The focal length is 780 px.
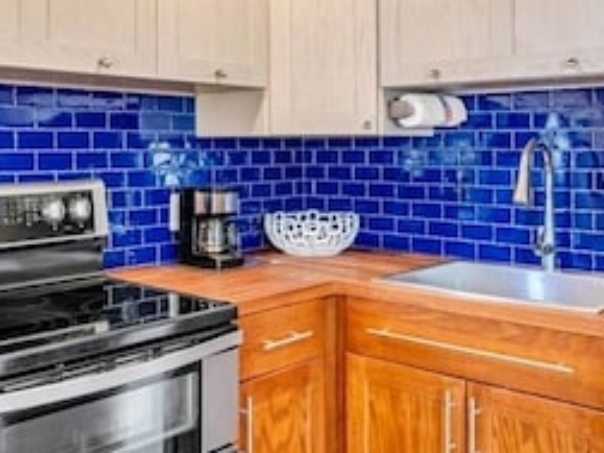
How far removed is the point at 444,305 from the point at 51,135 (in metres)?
1.25

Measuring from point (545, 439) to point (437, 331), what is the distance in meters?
0.36

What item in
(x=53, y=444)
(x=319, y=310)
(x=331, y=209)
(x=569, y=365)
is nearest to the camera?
(x=53, y=444)

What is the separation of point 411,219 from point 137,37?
1280mm

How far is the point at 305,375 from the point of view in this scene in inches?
91.6

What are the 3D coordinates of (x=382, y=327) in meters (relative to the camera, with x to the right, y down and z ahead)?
(0.23, 0.28, 2.31)

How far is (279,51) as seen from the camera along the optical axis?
260 centimetres

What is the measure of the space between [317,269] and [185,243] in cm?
45

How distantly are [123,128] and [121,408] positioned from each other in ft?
3.44

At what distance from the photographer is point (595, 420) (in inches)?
76.7

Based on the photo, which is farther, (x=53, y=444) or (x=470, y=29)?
(x=470, y=29)

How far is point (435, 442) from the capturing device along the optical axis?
223cm

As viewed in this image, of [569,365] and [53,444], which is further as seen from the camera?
[569,365]

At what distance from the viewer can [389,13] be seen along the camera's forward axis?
2.58 m

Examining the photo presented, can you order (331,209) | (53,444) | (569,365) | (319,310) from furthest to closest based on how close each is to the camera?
(331,209), (319,310), (569,365), (53,444)

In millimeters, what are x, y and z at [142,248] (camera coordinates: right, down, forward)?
(-533, 66, 2594)

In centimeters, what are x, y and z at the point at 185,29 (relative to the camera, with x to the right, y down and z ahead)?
(-36, -60, 231)

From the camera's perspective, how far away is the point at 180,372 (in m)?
1.91

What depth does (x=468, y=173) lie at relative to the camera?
2.78 meters

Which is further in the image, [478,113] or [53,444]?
[478,113]

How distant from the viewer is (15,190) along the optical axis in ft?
7.07

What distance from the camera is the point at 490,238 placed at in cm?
276

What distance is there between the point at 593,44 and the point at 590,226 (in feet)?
2.06
